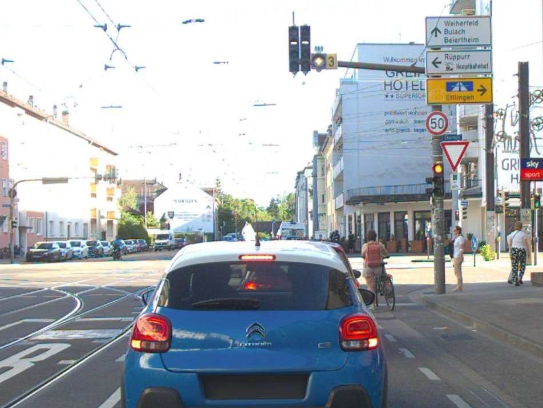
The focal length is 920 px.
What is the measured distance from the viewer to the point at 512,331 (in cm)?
1328

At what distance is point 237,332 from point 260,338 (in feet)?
0.47

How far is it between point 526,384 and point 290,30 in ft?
49.4

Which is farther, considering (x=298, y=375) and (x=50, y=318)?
(x=50, y=318)

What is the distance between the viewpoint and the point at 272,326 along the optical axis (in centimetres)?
559

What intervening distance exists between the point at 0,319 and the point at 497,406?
11809 millimetres

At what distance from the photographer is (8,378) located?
10318 millimetres

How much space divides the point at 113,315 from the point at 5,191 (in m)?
59.9

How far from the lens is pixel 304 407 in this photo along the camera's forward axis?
547cm

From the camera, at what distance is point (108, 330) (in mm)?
15470

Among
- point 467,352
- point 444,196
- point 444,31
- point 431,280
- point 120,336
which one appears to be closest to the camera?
point 467,352

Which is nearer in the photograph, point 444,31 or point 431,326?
point 431,326

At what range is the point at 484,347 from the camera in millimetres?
12616

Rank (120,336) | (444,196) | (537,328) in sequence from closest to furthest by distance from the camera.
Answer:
1. (537,328)
2. (120,336)
3. (444,196)

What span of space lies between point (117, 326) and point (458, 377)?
751 cm

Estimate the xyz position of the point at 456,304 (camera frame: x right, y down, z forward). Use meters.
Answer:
(3.76, 1.95, 18.47)

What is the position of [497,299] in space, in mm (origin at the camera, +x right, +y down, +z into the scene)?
(4755, 1913, 19014)

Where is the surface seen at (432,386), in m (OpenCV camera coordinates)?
(1.67, 1.80, 9.42)

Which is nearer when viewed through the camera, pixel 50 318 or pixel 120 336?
pixel 120 336

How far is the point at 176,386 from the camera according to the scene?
5.51 m

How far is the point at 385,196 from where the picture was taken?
68.1 meters

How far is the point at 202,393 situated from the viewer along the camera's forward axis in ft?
18.0

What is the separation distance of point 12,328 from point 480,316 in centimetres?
803
